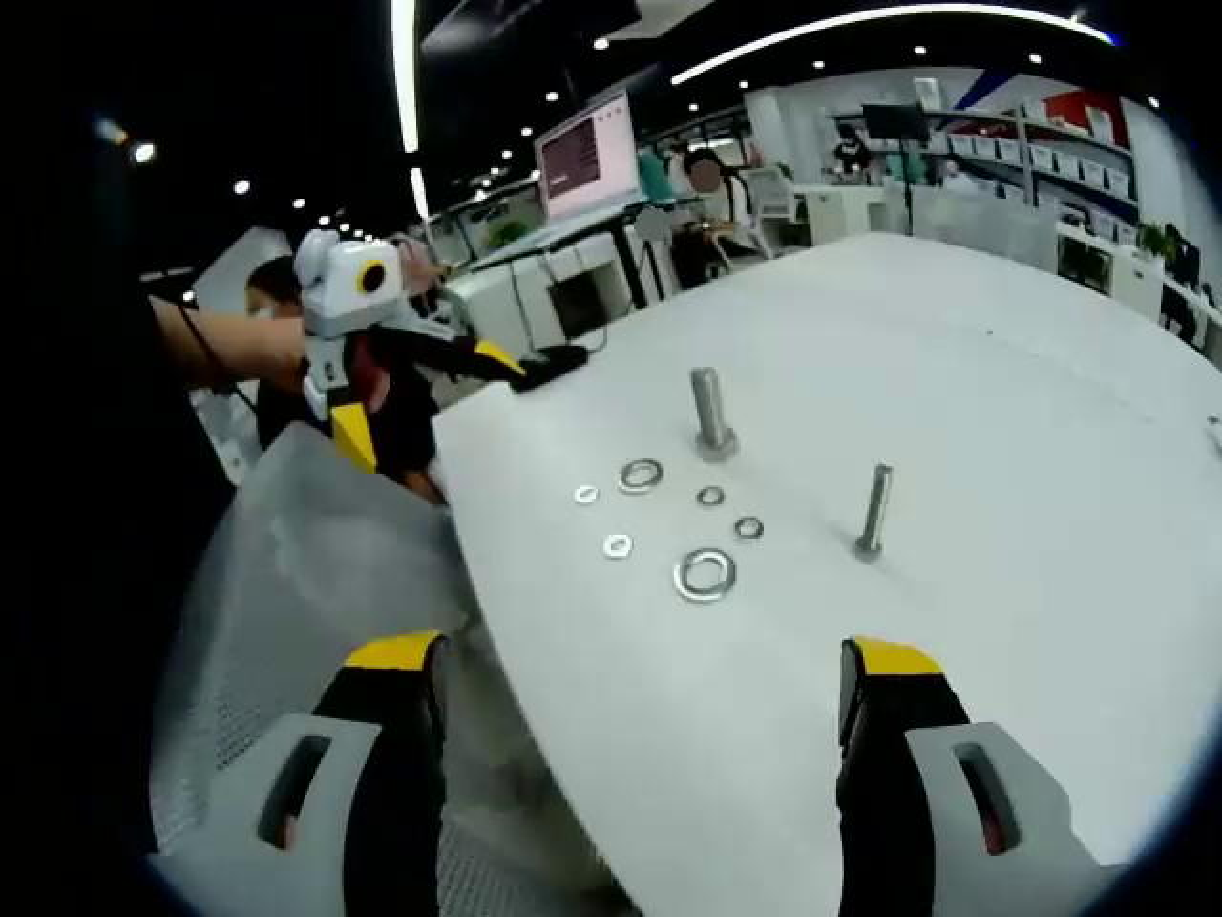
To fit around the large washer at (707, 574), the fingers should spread 3.6 cm.
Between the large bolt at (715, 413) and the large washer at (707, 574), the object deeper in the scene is the large bolt.
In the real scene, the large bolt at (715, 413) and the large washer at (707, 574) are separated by 11.3 cm, point to point.
